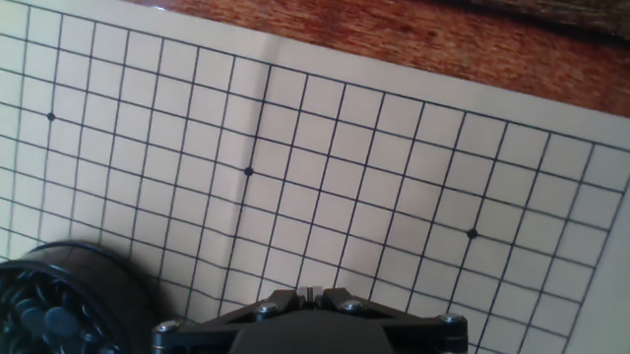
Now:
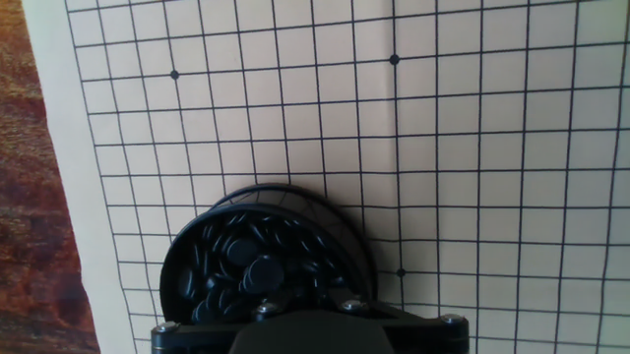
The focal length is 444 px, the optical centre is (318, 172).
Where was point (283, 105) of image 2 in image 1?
[142, 177]
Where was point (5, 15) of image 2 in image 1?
out of view
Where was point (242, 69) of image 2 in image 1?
[114, 133]
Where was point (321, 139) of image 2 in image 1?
[169, 217]
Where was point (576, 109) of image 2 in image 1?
[383, 262]
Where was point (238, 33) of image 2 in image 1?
[119, 102]
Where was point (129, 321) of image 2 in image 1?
out of view
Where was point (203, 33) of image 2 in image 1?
[87, 90]
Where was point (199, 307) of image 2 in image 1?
out of view
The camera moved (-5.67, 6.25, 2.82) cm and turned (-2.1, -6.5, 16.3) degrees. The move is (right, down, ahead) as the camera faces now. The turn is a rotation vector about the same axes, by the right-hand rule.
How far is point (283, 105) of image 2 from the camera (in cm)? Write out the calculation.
In image 1: (142, 177)
Lens distortion: small
Corrected for the turn = (142, 177) rotated by (2.1, 6.5, -16.3) degrees = (203, 201)
Disparity in y = 201 - 105 = 96 px
Pixels from centre = 201 - 172 = 29 px
Depth = (focal length * move down - pixels from centre * move ahead) / disparity = (444 * 6.25 - 29 * 2.82) / 96 = (2775 - 81.78) / 96 = 2693.22 / 96 = 28.1 cm
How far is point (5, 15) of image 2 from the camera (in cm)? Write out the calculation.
In image 1: out of view, so can't triangulate
Depth by eye ≈ 30.7 cm
